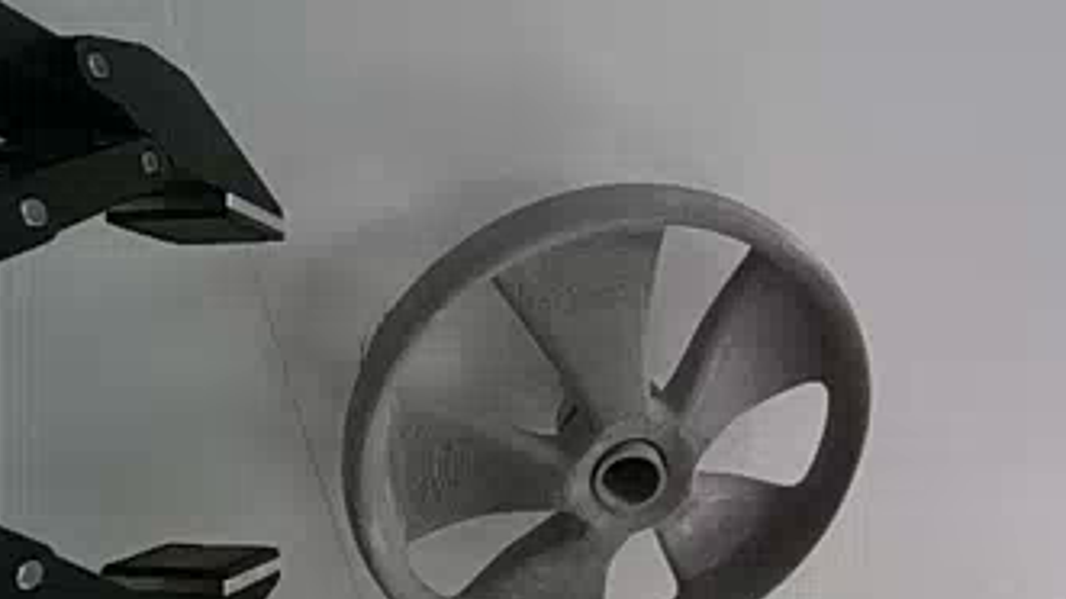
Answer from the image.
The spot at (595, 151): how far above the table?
0.0 inches
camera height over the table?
16.2 inches
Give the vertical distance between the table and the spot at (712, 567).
2.9 inches
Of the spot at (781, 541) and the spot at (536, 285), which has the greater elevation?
The spot at (536, 285)
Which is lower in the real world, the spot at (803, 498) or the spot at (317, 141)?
The spot at (317, 141)
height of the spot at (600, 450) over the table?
4.4 inches
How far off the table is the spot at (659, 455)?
4.3 inches
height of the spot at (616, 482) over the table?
4.3 inches
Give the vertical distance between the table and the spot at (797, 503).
2.9 inches
